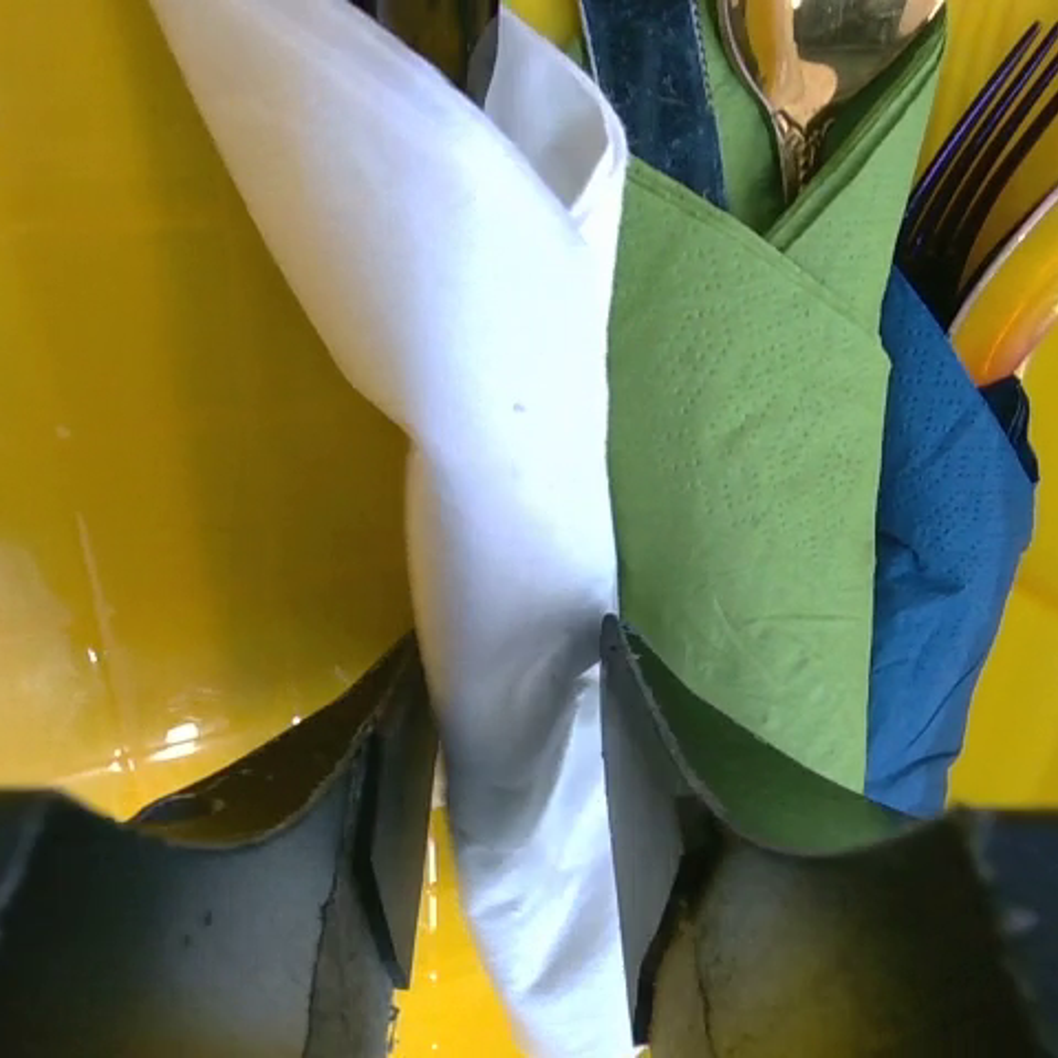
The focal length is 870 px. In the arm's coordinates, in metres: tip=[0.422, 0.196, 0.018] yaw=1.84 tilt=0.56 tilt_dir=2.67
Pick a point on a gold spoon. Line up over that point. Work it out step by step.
Gold spoon: at (807, 56)
Where the gripper would land: (514, 640)
Offset right in the image ~ 0.044 m
Offset up in the image ~ 0.089 m
Image right, in the arm's axes = (cos(yaw), sin(yaw)) = (cos(1.84), sin(1.84)) = (-0.266, 0.964)
Image up, in the arm's axes = (-sin(yaw), cos(yaw)) = (-0.964, -0.266)
Move = offset right * image right + offset up * image up = 0.044 * (-0.266, 0.964) + 0.089 * (-0.964, -0.266) = (-0.098, 0.019) m
Goal = tip + move = (0.422, 0.196) + (-0.098, 0.019) = (0.324, 0.215) m
Length of the move = sqrt((-0.098)**2 + 0.019**2) = 0.100 m
Already lined up (within 0.02 m)? 0.100 >= 0.02, so no
